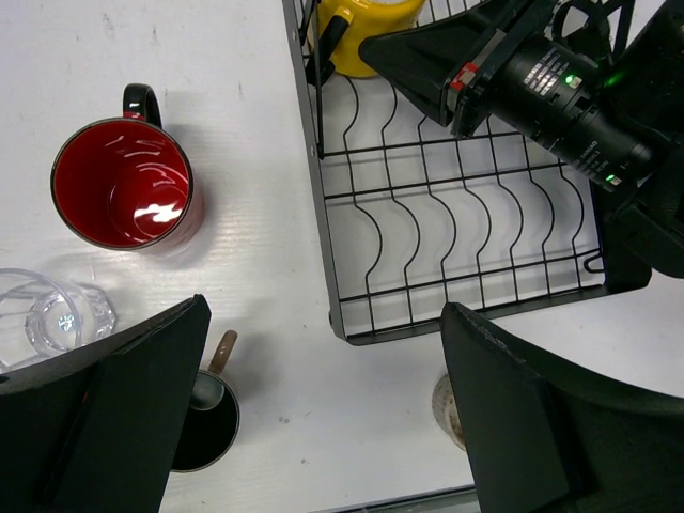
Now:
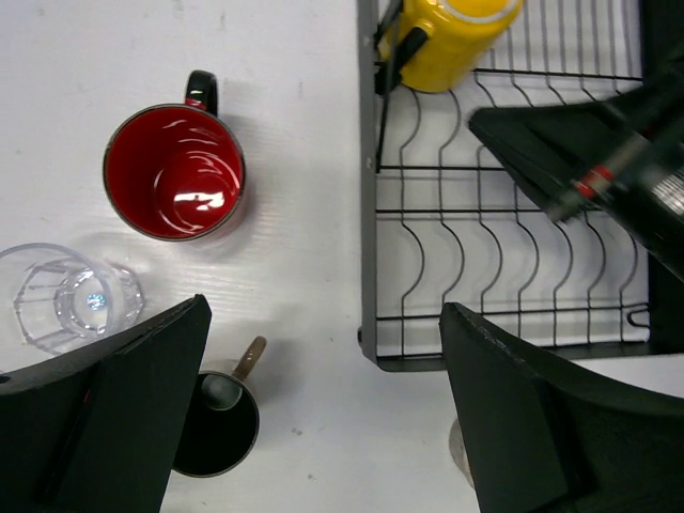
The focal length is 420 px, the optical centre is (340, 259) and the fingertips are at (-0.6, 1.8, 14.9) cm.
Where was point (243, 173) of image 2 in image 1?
[190, 177]
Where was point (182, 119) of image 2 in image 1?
[124, 132]
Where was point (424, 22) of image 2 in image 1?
[343, 10]
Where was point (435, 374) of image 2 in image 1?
[406, 342]
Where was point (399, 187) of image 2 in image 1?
[347, 172]
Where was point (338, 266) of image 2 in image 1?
[301, 256]
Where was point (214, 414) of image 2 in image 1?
[197, 413]
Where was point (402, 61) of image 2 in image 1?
[329, 50]
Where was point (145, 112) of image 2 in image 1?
[86, 130]
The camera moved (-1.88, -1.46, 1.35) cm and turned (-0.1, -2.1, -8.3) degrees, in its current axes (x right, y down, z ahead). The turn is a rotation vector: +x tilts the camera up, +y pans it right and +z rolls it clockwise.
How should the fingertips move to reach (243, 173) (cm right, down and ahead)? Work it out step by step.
Match in image 1: (190, 177)
Lens distortion: small
Without the rotation = (190, 177) rotated by (0.1, 2.1, 8.3) degrees = (220, 158)
Shift in x = 220 − 243 = -23 px
Pixels from centre = 220 − 340 = -120 px
Depth = (focal length × move right − pixels from centre × move ahead) / shift = (420 × (-1.88) − (-120) × 1.35) / (-23) = (-789.6 − (-162)) / (-23) = -627.6 / (-23) = 27.3 cm
Right of the camera = (x − centre x) × depth / focal length = (243 − 340) × 27.3 / 420 = -6.3 cm
Down from the camera = (y − centre y) × depth / focal length = (173 − 259) × 27.3 / 420 = -5.6 cm
Offset = (right, down, depth) − fingertips = (-6.3, -5.6, 27.3) − (-0.6, 1.8, 14.9) = (-5.7, -7.4, 12.4) cm
Between the fingers? no
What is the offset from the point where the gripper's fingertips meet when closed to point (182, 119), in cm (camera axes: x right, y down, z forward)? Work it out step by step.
Match in image 1: (124, 132)
Lens distortion: small
Without the rotation = (124, 132) rotated by (0.1, 2.1, 8.3) degrees = (163, 105)
Shift in x = 163 − 182 = -19 px
Pixels from centre = 163 − 340 = -177 px
Depth = (focal length × move right − pixels from centre × move ahead) / shift = (420 × (-1.88) − (-177) × 1.35) / (-19) = (-789.6 − (-238.95)) / (-19) = -550.65 / (-19) = 29.0 cm
Right of the camera ≈ -11.0 cm
Down from the camera ≈ -9.8 cm
Offset = (right, down, depth) − fingertips = (-11.0, -9.8, 29.0) − (-0.6, 1.8, 14.9) = (-10.4, -11.6, 14.1) cm
Between the fingers? no
